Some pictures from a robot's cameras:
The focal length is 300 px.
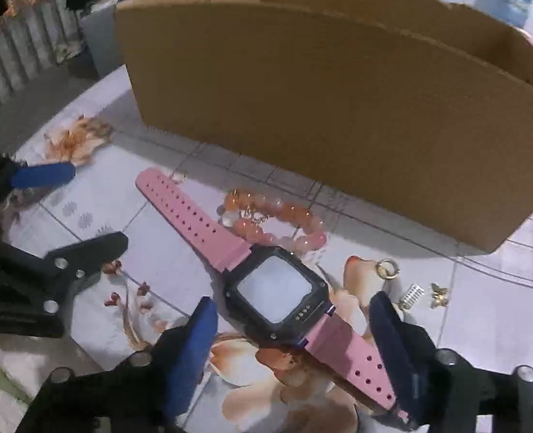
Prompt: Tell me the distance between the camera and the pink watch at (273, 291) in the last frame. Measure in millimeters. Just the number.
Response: 138

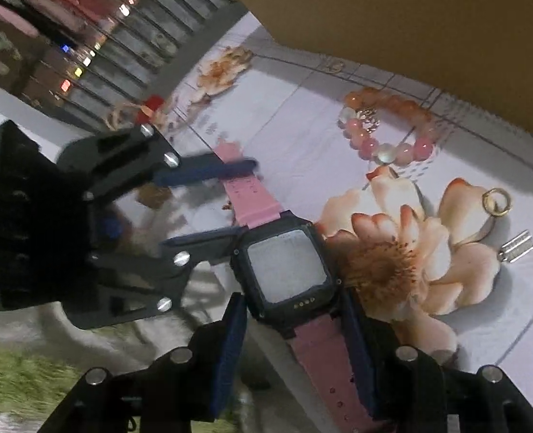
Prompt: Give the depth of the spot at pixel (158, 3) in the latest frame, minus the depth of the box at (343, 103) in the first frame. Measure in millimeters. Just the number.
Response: 1718

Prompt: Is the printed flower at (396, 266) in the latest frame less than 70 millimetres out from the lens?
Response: no

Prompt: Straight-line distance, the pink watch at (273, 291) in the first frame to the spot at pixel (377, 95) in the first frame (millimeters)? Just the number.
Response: 111

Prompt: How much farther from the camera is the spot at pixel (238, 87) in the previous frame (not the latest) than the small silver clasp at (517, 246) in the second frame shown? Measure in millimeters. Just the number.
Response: 91

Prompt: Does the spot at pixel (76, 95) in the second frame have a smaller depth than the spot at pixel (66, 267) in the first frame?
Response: no

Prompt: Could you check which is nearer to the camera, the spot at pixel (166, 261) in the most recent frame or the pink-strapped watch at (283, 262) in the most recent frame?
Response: pink-strapped watch at (283, 262) in the most recent frame

